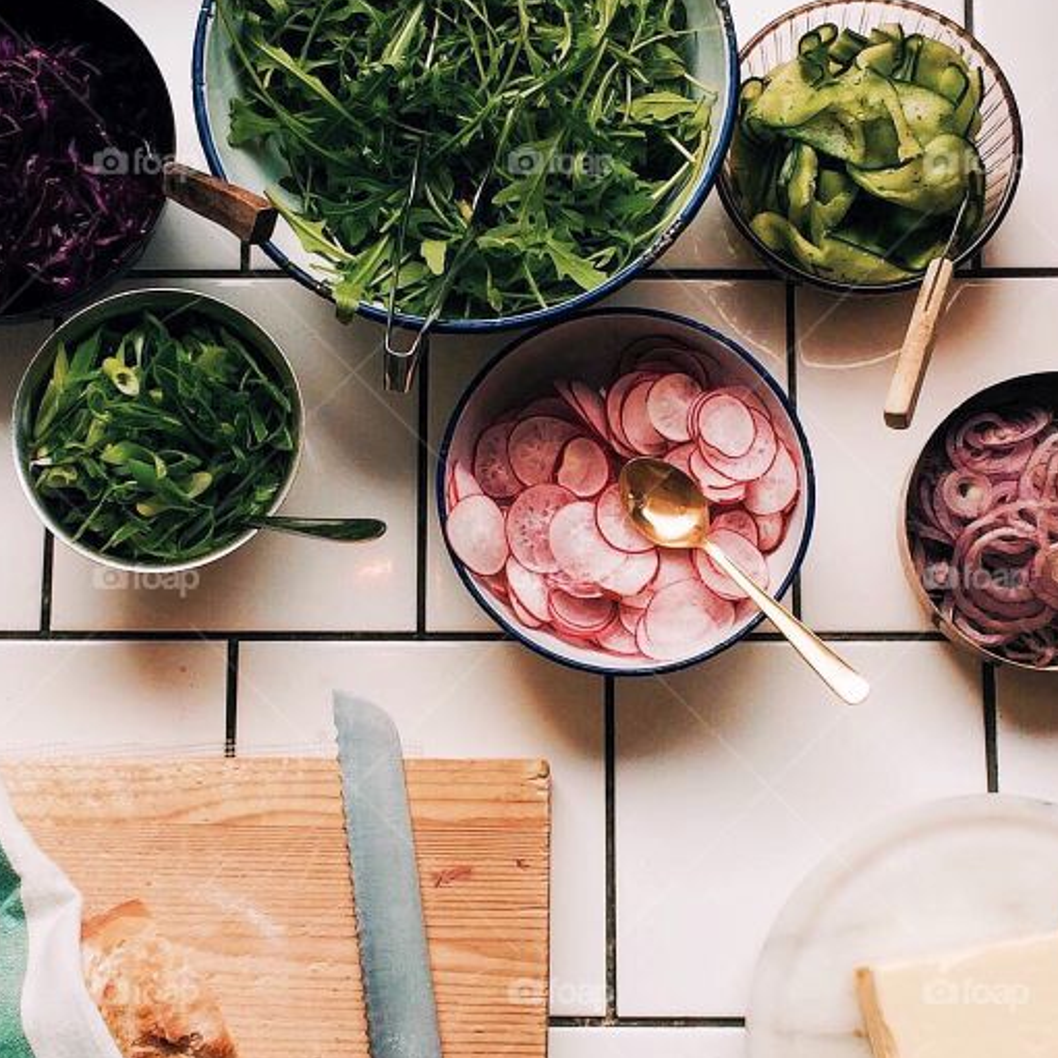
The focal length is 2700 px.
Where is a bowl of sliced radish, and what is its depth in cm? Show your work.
Pixel: (577, 509)
Edges: (453, 554), (797, 422)
Span in pixels = √((797 − 453)² + (554 − 422)²) = 368 px
True span ≈ 14.6 cm
Depth = focal length × true span / span in pixels = 2700 × 14.6 / 368 = 107.1 cm
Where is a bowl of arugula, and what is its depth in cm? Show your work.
Pixel: (465, 71)
Edges: (196, 46), (735, 96)
Span in pixels = √((735 − 196)² + (96 − 46)²) = 541 px
True span ≈ 21.0 cm
Depth = focal length × true span / span in pixels = 2700 × 21.0 / 541 = 104.8 cm
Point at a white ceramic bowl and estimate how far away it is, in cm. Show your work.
Pixel: (598, 364)
Edges: (548, 326), (722, 650)
Span in pixels = √((722 − 548)² + (650 − 326)²) = 368 px
True span ≈ 14.6 cm
Depth = focal length × true span / span in pixels = 2700 × 14.6 / 368 = 107.1 cm
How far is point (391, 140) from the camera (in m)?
1.043
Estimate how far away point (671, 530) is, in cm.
105.3
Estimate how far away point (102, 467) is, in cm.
104.7
